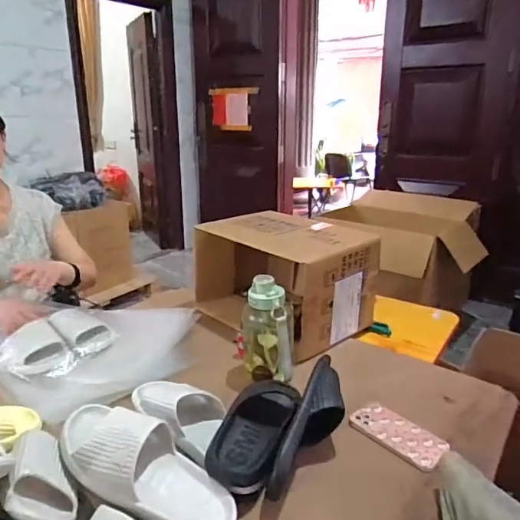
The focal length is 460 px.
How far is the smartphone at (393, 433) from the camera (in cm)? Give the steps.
Opposite edges: (355, 410), (439, 463)
Real size across the view: about 17.1 cm
Size in the image = sqrt((439 - 355)^2 + (463 - 410)^2) = 99 px
Distance = focal length * real size / size in the image = 460 * 17.1 / 99 = 79.5 cm
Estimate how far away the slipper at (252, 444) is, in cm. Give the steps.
Opposite edges: (277, 380), (229, 491)
Real size across the view: about 19.9 cm
Size in the image = sqrt((277 - 229)^2 + (491 - 380)^2) = 121 px
Distance = focal length * real size / size in the image = 460 * 19.9 / 121 = 75.7 cm
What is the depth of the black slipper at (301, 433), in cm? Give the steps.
Opposite edges: (331, 359), (271, 501)
Real size across the view: about 24.5 cm
Size in the image = sqrt((331 - 271)^2 + (501 - 359)^2) = 154 px
Distance = focal length * real size / size in the image = 460 * 24.5 / 154 = 73.2 cm
